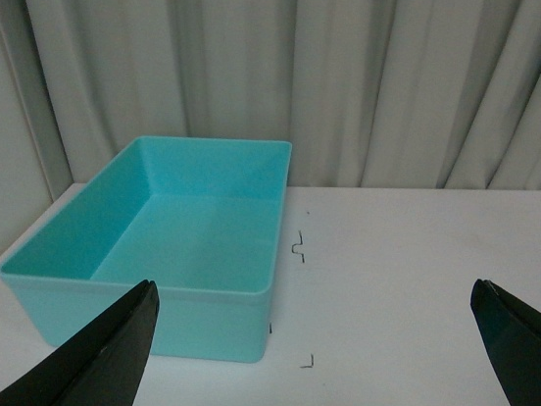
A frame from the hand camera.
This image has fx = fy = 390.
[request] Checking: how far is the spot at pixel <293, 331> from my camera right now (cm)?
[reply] about 41.0 cm
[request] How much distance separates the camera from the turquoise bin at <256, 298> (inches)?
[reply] about 12.1 in
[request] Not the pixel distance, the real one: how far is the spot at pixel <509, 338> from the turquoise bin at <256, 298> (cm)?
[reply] about 23.5 cm
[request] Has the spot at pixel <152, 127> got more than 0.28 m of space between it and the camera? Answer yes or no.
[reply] yes
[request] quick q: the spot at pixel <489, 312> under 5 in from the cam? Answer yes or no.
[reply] yes
